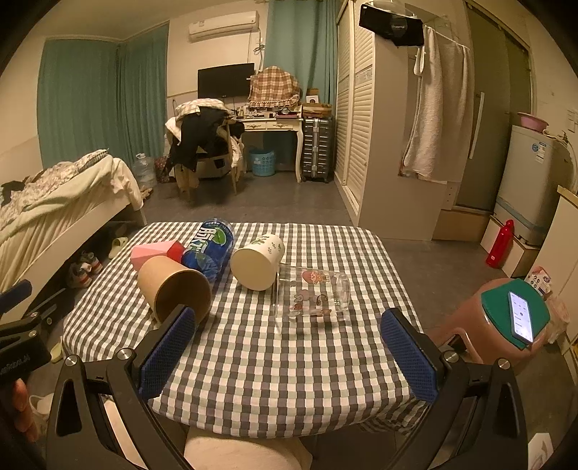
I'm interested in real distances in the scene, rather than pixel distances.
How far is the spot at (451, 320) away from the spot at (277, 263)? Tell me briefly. Around 47.4 centimetres, point to point.
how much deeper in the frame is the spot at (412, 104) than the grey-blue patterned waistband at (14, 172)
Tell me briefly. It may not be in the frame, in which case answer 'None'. None
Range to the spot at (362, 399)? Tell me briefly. The camera is 18.2 centimetres from the spot at (362, 399).
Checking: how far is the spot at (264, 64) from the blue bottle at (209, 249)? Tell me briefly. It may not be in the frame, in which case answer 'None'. Estimated: 273.8 centimetres.
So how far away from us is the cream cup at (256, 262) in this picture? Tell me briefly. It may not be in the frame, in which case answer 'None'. I'd say 31.2 centimetres.
